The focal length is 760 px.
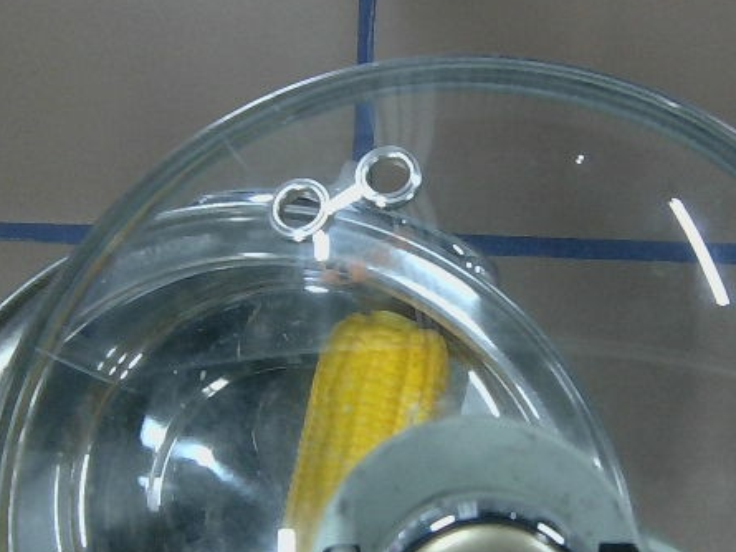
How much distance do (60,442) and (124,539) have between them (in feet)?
0.124

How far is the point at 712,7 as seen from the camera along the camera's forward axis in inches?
14.50

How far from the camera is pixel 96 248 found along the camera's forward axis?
0.694 ft

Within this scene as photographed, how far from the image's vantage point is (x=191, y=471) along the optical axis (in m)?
0.253

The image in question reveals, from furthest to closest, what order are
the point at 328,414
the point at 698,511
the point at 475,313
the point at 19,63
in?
the point at 19,63, the point at 698,511, the point at 328,414, the point at 475,313

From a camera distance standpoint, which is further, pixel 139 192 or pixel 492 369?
pixel 492 369

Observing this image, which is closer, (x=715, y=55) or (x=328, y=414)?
(x=328, y=414)

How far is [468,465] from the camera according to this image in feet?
0.498

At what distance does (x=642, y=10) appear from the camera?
37.1 centimetres

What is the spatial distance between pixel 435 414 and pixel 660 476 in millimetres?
163

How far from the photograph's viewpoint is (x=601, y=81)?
7.97 inches

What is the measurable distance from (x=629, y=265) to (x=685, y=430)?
8.6 cm

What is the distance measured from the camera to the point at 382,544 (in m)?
0.144

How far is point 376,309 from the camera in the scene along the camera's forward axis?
26.1cm

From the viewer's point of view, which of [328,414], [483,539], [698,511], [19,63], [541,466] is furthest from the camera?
[19,63]

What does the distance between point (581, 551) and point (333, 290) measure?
14.0 cm

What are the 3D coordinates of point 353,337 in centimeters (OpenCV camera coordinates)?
(-0.5, 2.2, 26.6)

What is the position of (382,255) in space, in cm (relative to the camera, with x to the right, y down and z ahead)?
(0.5, -0.7, 24.7)

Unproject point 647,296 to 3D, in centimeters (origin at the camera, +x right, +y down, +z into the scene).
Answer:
(13.7, 1.0, 36.6)

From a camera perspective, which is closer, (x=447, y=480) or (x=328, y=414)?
(x=447, y=480)

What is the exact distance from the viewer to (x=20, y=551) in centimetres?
20.7

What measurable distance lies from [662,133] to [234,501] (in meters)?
0.178
